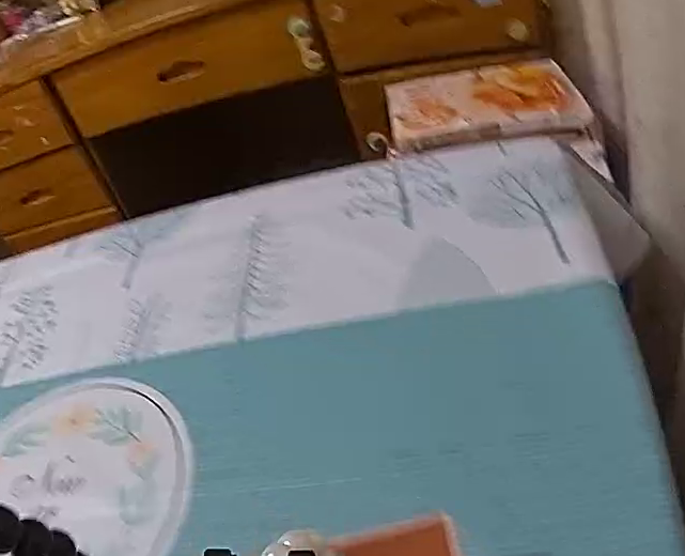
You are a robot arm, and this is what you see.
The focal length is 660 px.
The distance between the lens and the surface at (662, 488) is 27.4 cm.
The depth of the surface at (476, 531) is 28.3 cm.
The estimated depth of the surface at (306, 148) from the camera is 119.2 cm.
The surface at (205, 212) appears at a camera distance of 57.7 cm.
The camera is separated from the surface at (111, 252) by 57.6 cm.
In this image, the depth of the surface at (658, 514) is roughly 26.3 cm.
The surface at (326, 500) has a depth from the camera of 31.7 cm.
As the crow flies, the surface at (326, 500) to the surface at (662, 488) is 16.9 cm.
